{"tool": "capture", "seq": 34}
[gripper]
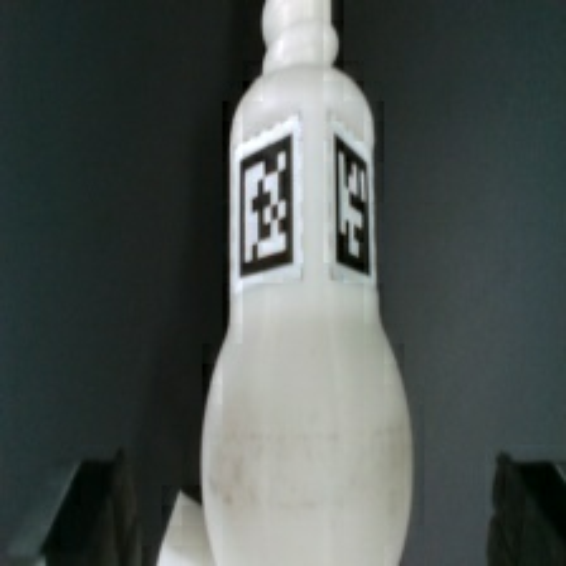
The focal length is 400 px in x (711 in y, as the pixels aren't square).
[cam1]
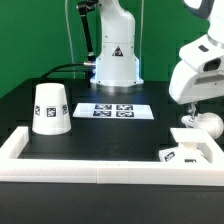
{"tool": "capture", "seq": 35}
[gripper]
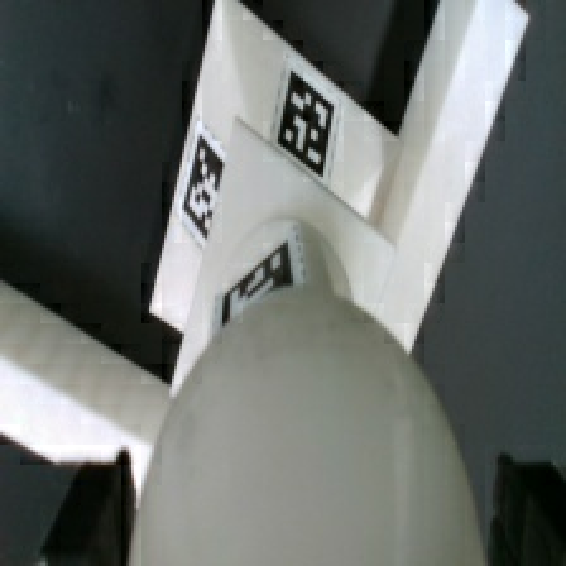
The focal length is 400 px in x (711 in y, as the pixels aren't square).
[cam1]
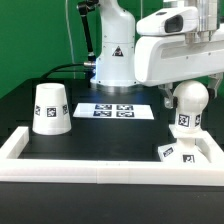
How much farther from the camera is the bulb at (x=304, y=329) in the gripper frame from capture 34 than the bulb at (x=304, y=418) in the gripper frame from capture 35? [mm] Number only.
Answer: 45
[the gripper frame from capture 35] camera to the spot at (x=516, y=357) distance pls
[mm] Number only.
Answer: 214
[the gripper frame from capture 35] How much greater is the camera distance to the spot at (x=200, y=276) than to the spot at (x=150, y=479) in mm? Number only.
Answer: 63
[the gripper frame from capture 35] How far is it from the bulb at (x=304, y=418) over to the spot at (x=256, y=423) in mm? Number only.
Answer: 6
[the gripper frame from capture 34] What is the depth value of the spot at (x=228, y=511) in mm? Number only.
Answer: 96
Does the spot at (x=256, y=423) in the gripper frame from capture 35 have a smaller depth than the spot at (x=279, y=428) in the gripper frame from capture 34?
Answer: yes
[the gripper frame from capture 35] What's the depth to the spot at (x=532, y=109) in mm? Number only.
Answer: 186
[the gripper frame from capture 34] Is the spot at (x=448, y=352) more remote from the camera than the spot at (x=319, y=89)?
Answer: yes
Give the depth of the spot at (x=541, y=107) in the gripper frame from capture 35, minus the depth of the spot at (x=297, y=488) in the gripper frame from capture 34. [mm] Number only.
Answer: 96
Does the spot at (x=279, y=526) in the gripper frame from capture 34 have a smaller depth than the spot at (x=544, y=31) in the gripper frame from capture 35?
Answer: yes
